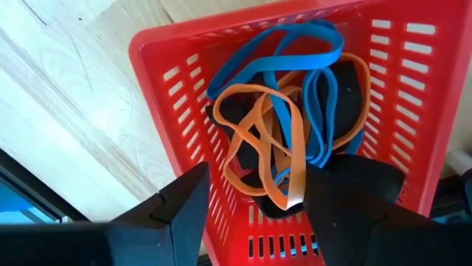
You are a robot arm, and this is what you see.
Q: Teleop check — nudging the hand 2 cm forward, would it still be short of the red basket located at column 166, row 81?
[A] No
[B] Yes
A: [A]
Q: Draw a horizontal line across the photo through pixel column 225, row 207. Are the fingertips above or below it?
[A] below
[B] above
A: [B]
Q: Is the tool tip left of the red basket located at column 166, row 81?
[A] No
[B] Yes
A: [A]
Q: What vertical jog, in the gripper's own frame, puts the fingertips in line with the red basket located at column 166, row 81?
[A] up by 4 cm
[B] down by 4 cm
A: [A]
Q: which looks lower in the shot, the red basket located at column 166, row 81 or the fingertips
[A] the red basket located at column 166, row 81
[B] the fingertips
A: [B]
